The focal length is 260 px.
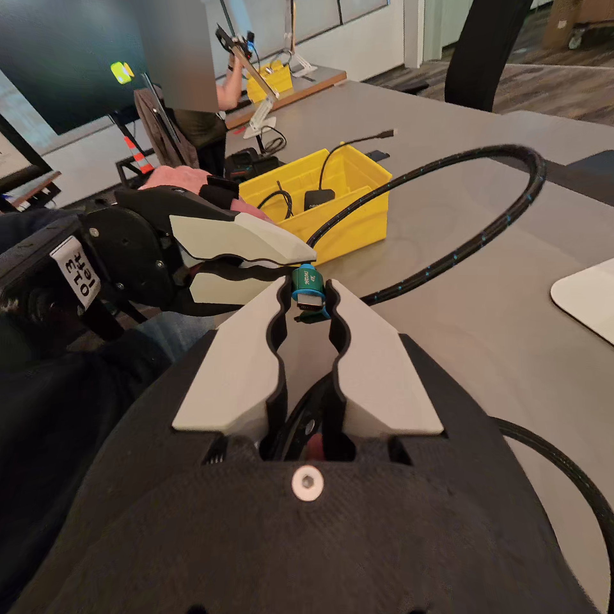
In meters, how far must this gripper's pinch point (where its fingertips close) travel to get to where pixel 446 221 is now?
0.37

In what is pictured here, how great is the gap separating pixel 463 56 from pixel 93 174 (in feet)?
16.47

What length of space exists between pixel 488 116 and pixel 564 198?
1.320ft

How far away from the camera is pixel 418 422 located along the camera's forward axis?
0.07m

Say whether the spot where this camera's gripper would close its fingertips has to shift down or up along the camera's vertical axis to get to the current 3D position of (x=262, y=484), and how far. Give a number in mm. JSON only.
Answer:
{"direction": "down", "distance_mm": 49}

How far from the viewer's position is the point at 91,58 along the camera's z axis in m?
2.49

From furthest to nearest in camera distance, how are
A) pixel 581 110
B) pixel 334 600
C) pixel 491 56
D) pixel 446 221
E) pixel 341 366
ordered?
pixel 581 110
pixel 491 56
pixel 446 221
pixel 341 366
pixel 334 600

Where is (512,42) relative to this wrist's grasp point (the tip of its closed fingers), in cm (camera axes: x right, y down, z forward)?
(60.8, -76.8, 60.9)

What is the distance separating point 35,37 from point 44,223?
375.9 cm

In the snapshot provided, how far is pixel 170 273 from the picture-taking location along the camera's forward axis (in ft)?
0.59

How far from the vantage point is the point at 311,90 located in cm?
147.2

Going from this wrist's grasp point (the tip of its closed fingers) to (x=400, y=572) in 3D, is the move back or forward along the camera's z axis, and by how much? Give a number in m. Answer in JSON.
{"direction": "back", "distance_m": 0.113}

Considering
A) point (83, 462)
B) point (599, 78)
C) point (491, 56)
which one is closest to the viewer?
point (83, 462)

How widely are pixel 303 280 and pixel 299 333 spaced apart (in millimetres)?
218

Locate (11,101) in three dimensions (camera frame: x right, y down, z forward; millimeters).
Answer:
(-3980, -2761, 3468)

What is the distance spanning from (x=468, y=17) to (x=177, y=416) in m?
1.61

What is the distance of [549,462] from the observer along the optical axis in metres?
0.20

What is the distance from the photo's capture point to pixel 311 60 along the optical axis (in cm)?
386.5

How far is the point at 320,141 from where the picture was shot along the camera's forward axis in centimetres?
88.9

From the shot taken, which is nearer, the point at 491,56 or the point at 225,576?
the point at 225,576

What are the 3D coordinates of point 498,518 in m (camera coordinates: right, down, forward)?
(0.036, 0.040, 0.049)

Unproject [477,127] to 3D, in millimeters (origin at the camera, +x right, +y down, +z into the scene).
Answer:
(404, -426, 610)

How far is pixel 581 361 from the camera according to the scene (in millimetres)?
235

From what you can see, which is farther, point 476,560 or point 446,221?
point 446,221

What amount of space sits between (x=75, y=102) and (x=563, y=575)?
4.18 m

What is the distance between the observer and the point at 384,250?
413mm

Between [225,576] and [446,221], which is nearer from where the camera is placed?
[225,576]
